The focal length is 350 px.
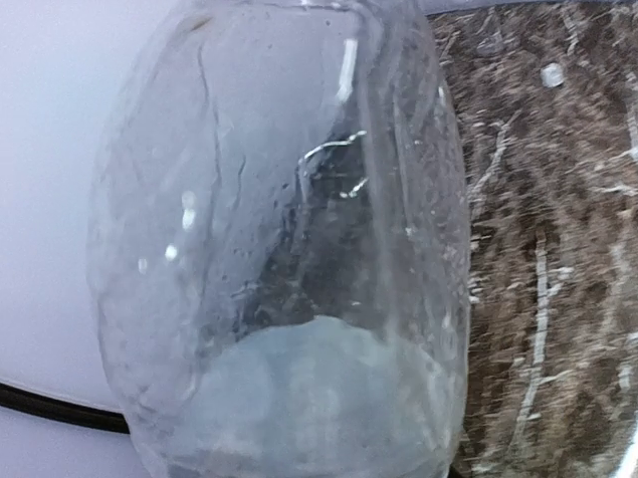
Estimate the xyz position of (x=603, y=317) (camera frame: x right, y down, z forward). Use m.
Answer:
(0.332, 0.091, 0.299)

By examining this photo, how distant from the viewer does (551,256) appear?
1.215 feet

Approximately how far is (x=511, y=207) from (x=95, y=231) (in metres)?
0.62

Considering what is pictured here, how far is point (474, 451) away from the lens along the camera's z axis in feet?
1.07

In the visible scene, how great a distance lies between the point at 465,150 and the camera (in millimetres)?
515

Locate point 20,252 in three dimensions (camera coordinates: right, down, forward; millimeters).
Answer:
(-446, 20, 380)

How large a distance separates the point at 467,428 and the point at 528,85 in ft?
1.79

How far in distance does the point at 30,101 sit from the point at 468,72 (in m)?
0.76

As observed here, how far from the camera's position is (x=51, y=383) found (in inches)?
16.96

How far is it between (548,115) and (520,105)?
2.11 inches

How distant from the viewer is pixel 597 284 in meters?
0.32

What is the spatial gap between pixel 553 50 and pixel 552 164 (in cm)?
26.9

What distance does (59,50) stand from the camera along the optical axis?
1.172 feet

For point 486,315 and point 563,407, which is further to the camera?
point 486,315

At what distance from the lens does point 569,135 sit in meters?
0.41

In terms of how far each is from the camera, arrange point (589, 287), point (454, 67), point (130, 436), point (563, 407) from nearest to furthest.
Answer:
point (563, 407), point (589, 287), point (130, 436), point (454, 67)

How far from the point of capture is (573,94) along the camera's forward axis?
1.388ft

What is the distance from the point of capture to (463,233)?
18.20 inches

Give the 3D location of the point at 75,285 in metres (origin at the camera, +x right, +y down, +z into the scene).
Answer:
(-0.388, 0.075, 0.453)

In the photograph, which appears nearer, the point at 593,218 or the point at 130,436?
the point at 593,218

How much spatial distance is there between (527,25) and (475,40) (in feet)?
0.41

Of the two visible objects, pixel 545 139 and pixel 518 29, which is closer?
pixel 545 139

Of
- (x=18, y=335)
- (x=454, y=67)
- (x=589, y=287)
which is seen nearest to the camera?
(x=589, y=287)
